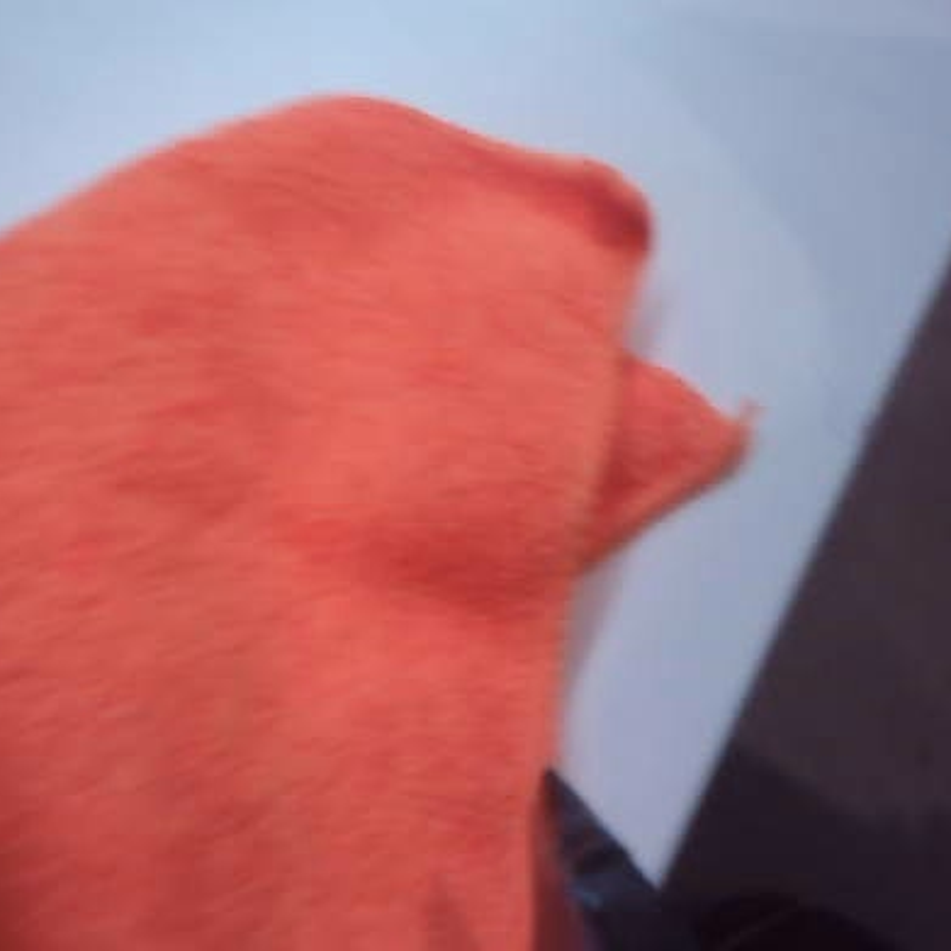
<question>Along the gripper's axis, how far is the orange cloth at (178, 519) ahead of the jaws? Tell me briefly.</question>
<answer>2.0 inches.</answer>
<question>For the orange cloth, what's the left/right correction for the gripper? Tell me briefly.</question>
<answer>0.4 inches left.</answer>
